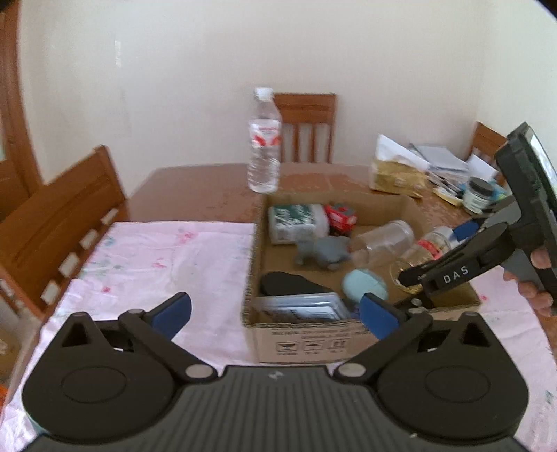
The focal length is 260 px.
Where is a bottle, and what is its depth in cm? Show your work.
Location: (265, 124)
Endpoints: (250, 139), (280, 140)
Apparent size = sqrt((280 - 250)^2 + (140 - 139)^2) = 30 px
Actual size: about 5.9 cm
Depth = focal length * actual size / apparent size = 260 * 5.9 / 30 = 51.1 cm
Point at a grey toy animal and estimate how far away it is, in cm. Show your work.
Location: (329, 251)
Endpoints: (297, 253), (349, 253)
Apparent size = 349 - 297 = 52 px
Actual size: about 6.7 cm
Depth = focal length * actual size / apparent size = 260 * 6.7 / 52 = 33.5 cm
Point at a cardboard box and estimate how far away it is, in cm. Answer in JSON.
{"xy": [333, 341], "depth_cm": 21.7}
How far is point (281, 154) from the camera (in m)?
1.26
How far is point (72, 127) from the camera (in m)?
1.13
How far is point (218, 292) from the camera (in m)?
0.33
